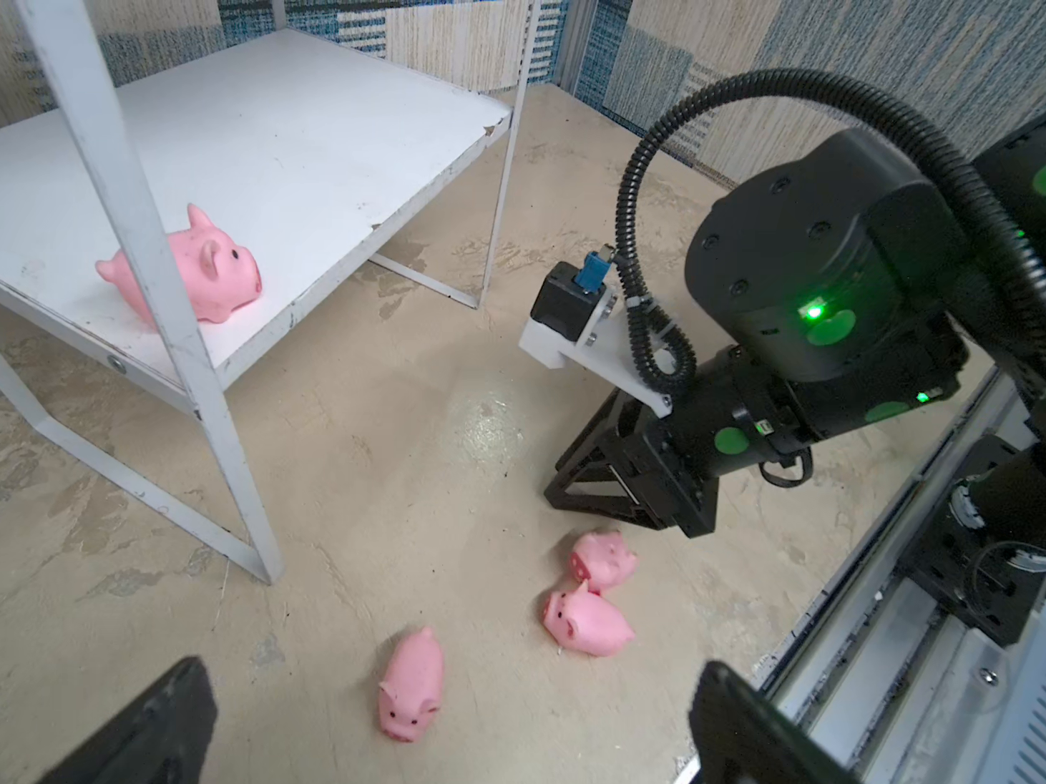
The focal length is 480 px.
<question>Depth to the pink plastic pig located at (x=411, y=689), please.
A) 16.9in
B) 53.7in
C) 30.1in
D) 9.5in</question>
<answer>D</answer>
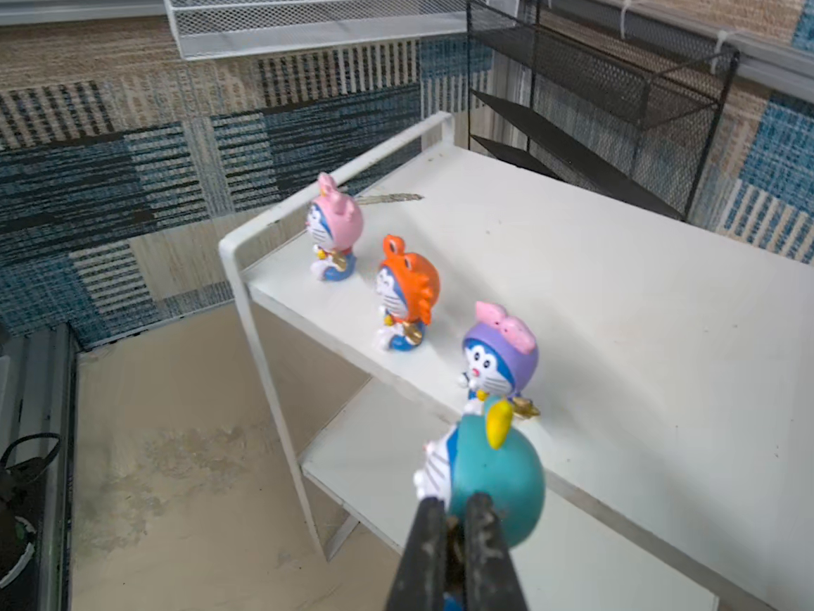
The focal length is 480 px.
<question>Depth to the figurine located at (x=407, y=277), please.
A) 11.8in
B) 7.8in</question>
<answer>B</answer>
